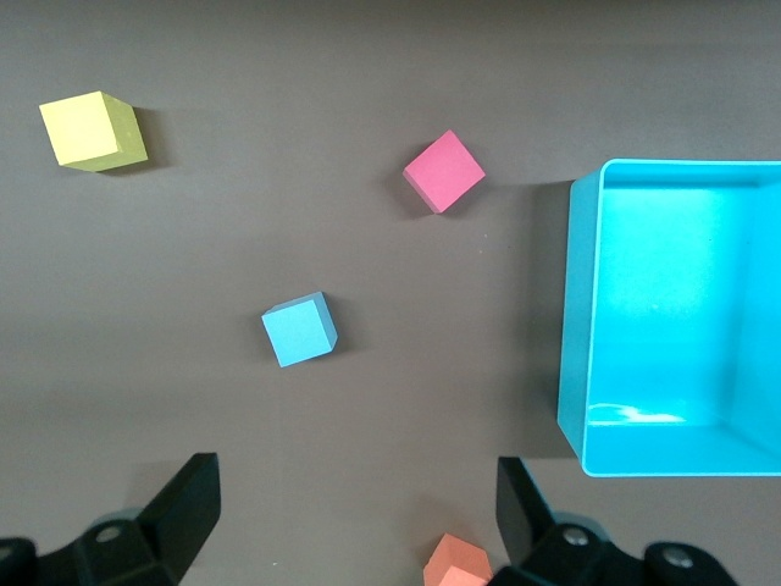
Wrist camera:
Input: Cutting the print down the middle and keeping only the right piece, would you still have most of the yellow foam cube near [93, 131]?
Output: no
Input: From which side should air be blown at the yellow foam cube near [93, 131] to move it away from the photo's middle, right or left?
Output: right
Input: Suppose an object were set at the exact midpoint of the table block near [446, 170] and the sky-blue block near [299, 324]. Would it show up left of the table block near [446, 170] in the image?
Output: yes
